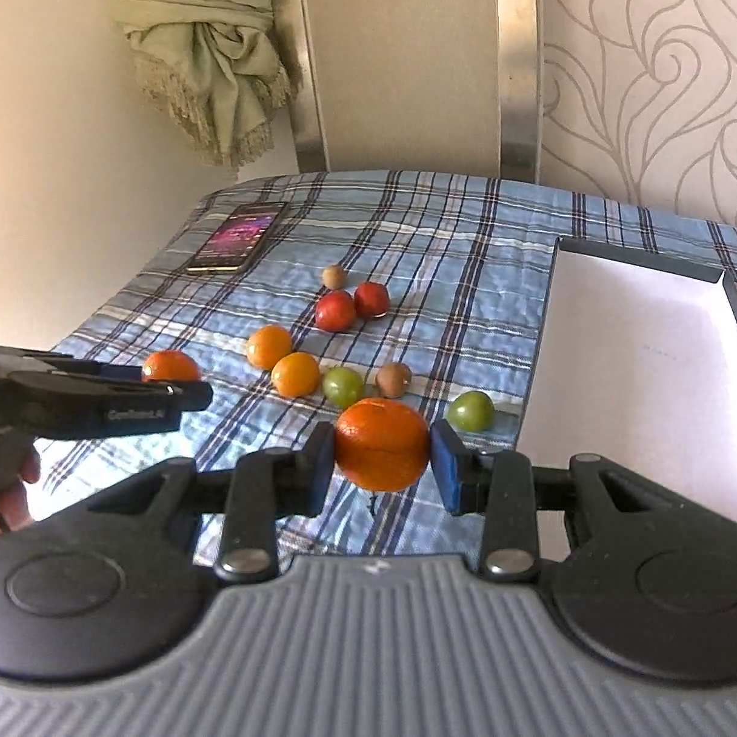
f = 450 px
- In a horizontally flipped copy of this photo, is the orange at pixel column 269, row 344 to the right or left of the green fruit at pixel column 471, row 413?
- right
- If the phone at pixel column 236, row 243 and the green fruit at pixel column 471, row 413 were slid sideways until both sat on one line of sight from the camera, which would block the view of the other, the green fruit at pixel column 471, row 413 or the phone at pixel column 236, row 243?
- the green fruit
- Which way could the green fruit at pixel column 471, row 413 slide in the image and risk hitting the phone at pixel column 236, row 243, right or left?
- left
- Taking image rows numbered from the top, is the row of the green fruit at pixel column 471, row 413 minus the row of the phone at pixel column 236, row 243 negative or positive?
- positive
